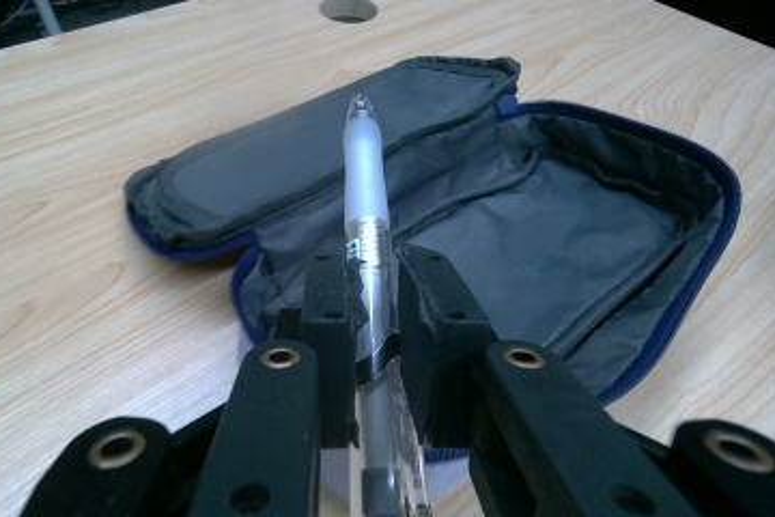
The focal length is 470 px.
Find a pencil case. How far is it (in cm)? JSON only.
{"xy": [575, 205], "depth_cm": 24.4}
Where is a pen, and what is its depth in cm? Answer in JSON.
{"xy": [386, 457], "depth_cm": 8.2}
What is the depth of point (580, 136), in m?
0.25
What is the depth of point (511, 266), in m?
0.22
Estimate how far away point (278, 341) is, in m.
0.08
